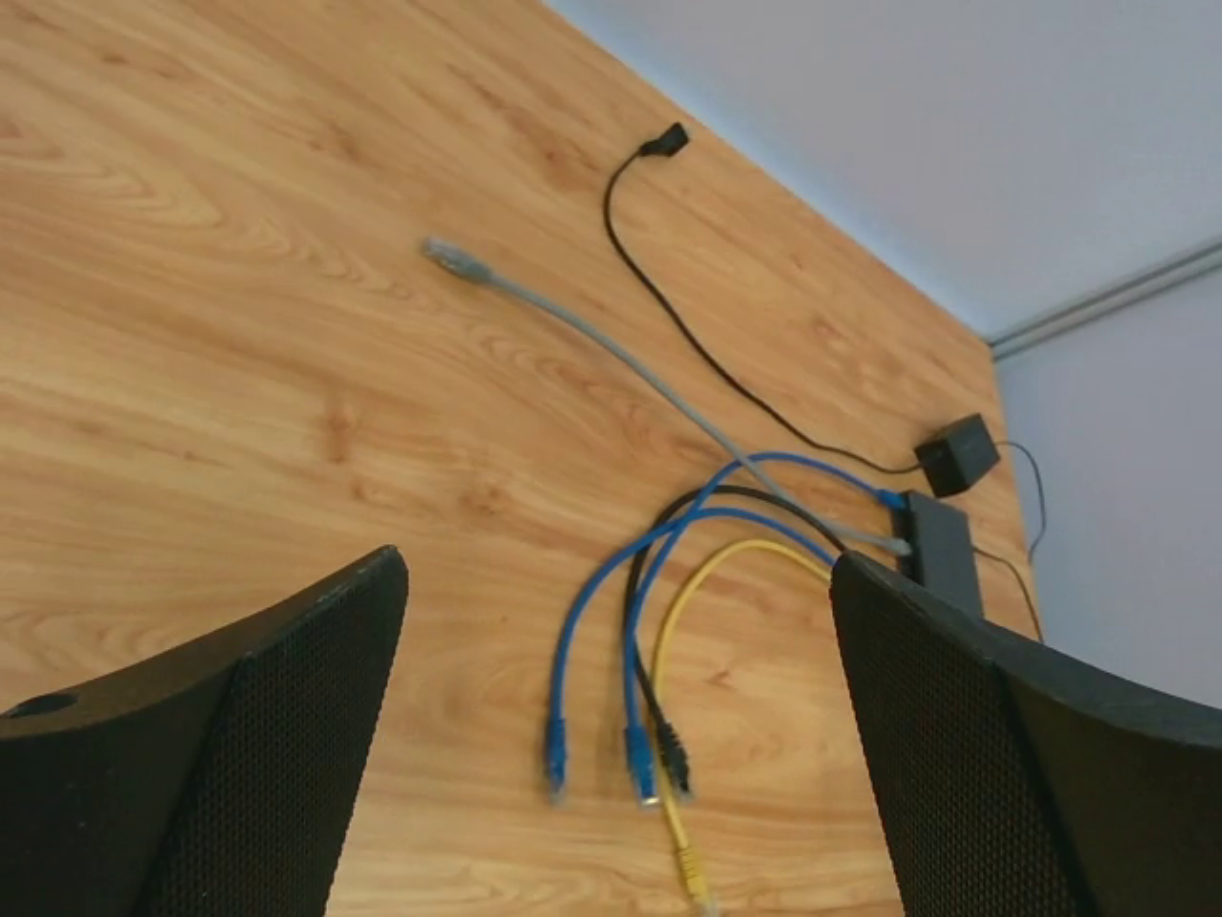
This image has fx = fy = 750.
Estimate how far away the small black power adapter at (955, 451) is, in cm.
73.9
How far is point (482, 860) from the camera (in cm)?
35.2
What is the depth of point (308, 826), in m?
0.10
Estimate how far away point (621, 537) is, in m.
0.47
